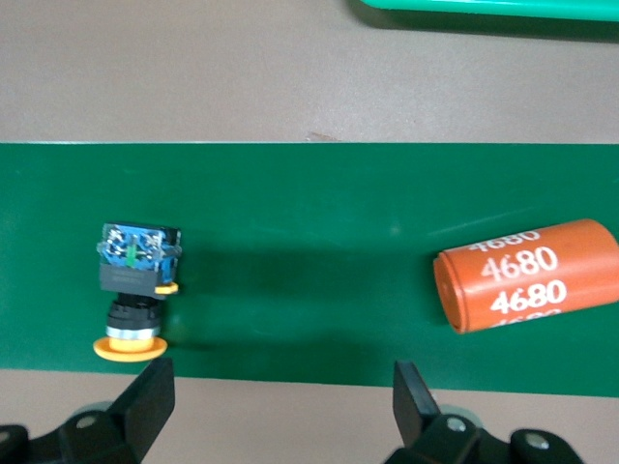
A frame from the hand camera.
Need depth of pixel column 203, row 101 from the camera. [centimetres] 28.8
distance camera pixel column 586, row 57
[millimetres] 263
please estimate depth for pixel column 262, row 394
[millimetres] 313
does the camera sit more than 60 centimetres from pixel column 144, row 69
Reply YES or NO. NO
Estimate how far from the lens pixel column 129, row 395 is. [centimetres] 12.0
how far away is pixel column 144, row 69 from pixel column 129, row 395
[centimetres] 25.6
